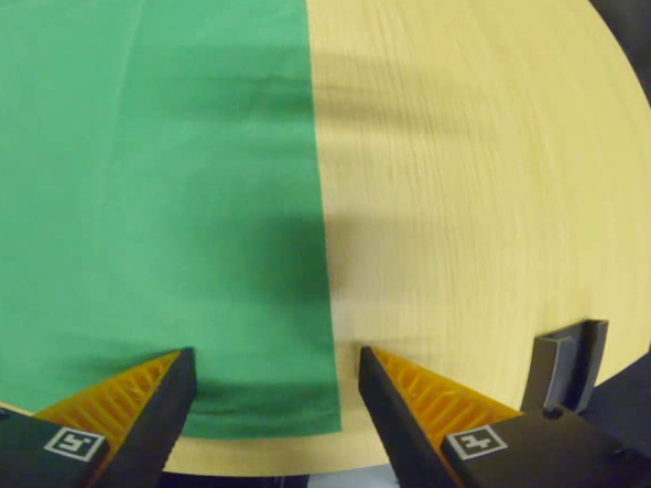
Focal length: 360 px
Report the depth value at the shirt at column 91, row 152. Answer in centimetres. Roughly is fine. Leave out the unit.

13

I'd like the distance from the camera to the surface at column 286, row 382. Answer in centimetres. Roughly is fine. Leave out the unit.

15

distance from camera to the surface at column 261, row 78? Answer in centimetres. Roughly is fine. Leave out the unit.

15

